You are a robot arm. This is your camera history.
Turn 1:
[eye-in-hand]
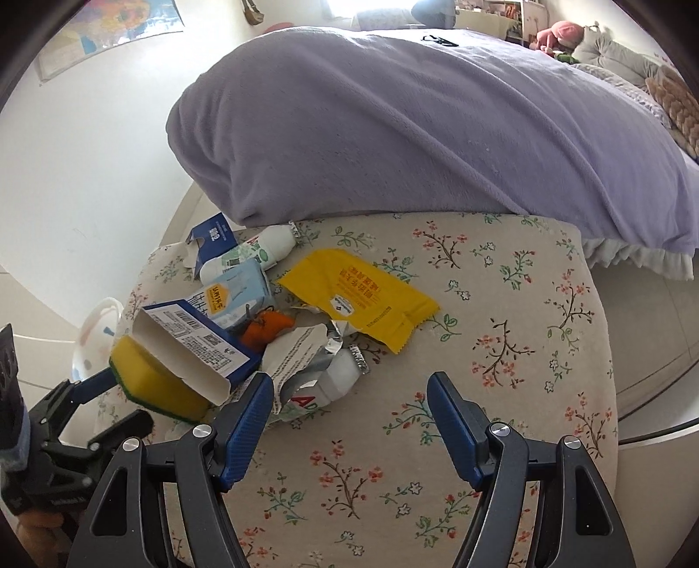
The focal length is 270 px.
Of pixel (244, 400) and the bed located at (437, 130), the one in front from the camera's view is pixel (244, 400).
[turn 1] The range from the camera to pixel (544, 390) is seventeen centimetres.
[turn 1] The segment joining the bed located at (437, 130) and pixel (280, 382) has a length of twenty-five centimetres.
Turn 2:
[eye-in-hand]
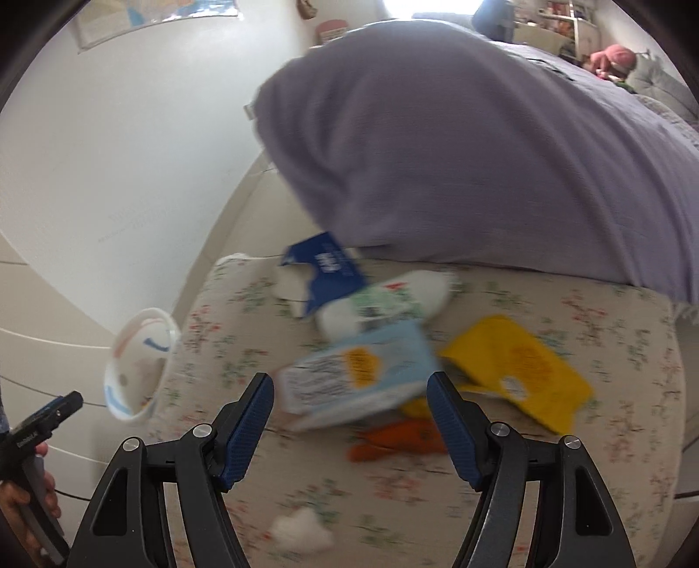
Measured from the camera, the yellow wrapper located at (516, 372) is seventeen centimetres away.
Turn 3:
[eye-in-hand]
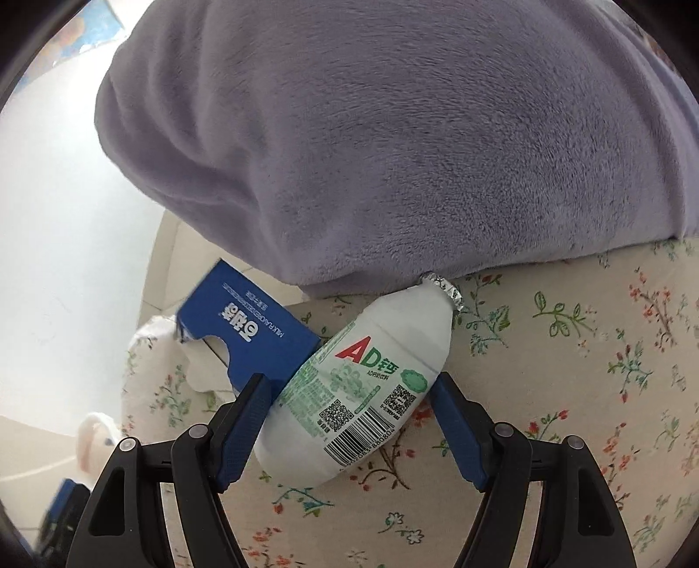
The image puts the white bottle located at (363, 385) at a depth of eleven centimetres.
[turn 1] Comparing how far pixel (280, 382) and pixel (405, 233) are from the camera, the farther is pixel (405, 233).
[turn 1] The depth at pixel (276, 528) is fifteen centimetres.
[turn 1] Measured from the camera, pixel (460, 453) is seven centimetres away.
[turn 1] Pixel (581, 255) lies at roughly twenty-one centimetres from the camera.
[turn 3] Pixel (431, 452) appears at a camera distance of eleven centimetres.
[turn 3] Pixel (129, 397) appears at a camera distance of seventeen centimetres.
